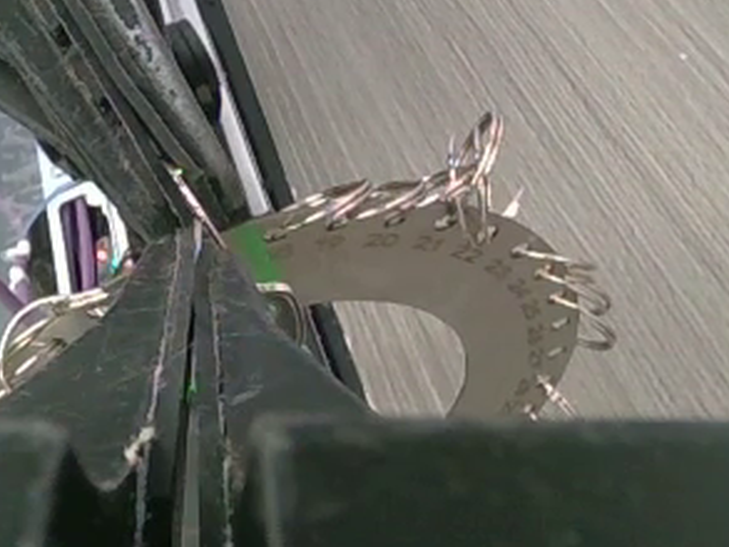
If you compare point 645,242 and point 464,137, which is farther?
point 464,137

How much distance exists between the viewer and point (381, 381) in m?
0.462

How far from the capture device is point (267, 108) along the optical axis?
0.575 metres

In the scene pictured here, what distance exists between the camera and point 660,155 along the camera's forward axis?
19.56 inches

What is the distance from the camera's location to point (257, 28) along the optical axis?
2.020 ft

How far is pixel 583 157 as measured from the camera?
1.659 feet

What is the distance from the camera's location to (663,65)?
1.728 ft

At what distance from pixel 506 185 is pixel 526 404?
0.303m

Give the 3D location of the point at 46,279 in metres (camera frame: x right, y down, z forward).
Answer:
(-0.181, 0.004, 0.540)

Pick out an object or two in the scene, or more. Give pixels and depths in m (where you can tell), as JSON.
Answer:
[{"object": "green key", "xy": [250, 247]}, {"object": "flat round metal plate", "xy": [468, 289], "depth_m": 0.193}]

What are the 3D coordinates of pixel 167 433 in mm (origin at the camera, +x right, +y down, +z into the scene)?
(-16, 13, 81)

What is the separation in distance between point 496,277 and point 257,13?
1.554ft

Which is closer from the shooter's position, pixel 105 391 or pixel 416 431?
pixel 416 431

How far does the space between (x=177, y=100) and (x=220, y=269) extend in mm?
35

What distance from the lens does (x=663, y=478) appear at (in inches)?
1.44

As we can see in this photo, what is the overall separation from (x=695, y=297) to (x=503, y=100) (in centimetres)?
14.9

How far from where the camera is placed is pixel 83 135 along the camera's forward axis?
0.483 ft
